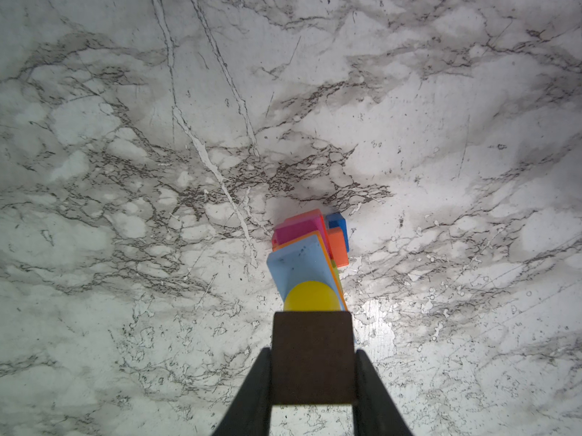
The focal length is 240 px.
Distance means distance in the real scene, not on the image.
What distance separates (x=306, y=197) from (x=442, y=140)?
139 millimetres

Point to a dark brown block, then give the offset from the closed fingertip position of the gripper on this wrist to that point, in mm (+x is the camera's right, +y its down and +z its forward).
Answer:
[313,356], offset (1, -8, -10)

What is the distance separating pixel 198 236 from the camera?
25.1cm

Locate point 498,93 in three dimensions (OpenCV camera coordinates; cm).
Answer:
(19.2, -10.8, 21.3)

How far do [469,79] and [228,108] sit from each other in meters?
0.221

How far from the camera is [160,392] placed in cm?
28.5

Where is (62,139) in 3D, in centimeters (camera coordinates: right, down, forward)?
(-20.5, -6.6, 24.2)

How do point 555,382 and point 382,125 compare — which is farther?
point 555,382

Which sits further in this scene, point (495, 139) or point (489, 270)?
point (489, 270)

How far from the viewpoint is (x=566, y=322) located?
0.246 m

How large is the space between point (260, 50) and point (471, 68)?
18.9 centimetres

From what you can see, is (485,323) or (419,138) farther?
(485,323)

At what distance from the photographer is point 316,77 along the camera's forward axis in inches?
8.67

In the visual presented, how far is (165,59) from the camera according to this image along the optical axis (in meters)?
0.226

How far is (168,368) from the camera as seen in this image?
10.98 inches

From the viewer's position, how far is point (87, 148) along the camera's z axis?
24.2 cm

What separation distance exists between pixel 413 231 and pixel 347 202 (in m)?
0.073

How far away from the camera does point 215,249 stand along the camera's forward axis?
0.253 m
